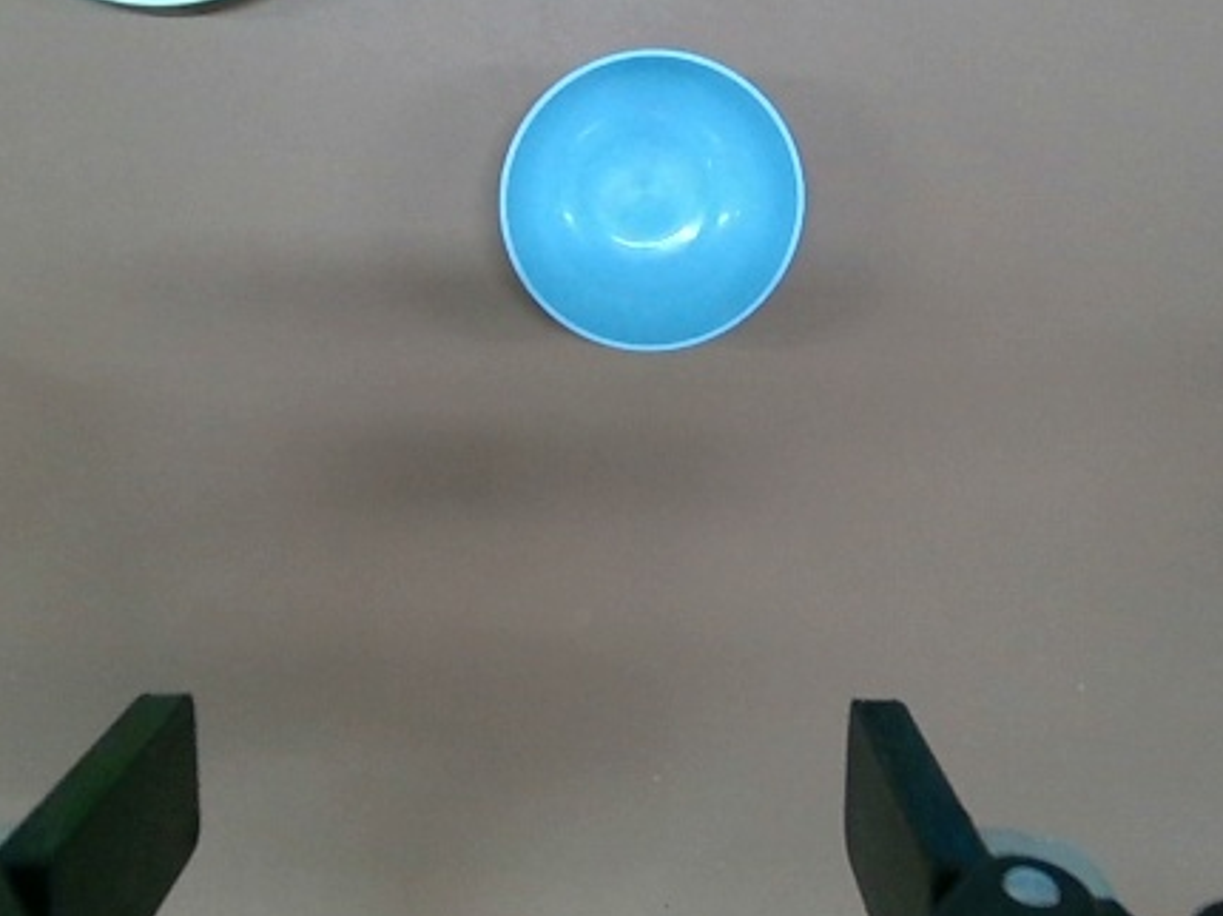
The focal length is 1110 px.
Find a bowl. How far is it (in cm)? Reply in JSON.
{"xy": [655, 172], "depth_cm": 52.3}
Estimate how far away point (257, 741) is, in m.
0.594
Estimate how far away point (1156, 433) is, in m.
0.581
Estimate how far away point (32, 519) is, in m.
0.562
